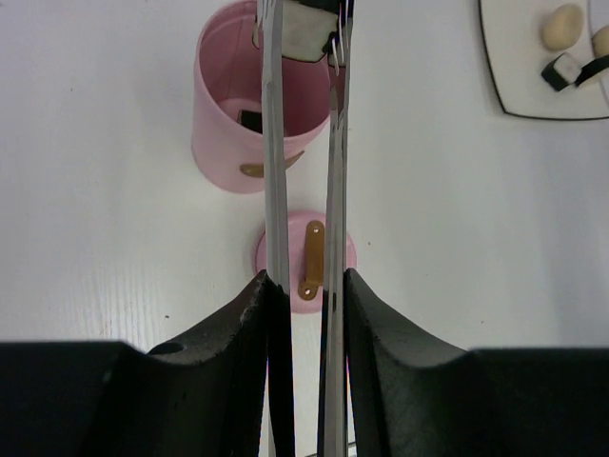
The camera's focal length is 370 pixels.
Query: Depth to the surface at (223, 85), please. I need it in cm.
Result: The camera is separated from the surface at (223, 85) by 34.3 centimetres.
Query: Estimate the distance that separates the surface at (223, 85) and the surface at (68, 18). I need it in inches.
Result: The distance of the surface at (223, 85) from the surface at (68, 18) is about 7.0 inches.
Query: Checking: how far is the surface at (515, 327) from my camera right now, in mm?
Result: Along the camera's viewing axis, the surface at (515, 327) is 477 millimetres out.
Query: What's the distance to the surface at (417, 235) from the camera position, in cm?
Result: From the lens, the surface at (417, 235) is about 45.1 centimetres away.
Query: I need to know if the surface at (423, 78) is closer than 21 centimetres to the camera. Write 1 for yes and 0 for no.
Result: 0
